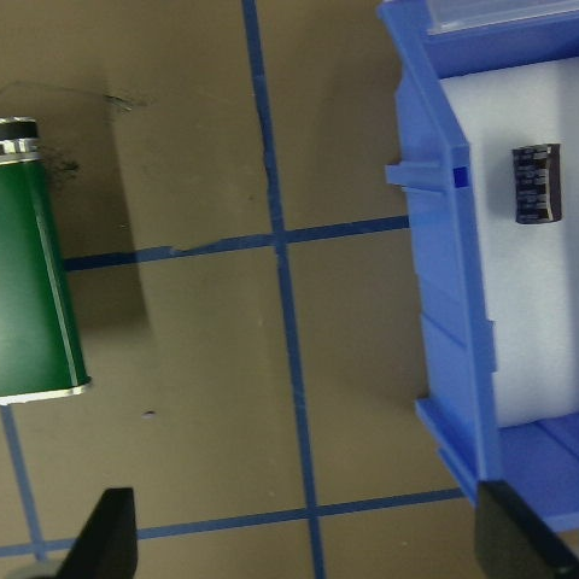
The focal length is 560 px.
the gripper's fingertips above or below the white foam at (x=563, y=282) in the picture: below
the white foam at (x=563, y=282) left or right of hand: right
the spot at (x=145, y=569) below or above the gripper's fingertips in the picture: below
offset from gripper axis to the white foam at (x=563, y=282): right by 222 millimeters, up by 38 millimeters
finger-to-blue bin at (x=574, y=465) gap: 320 millimeters
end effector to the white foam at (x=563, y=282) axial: 274 millimeters
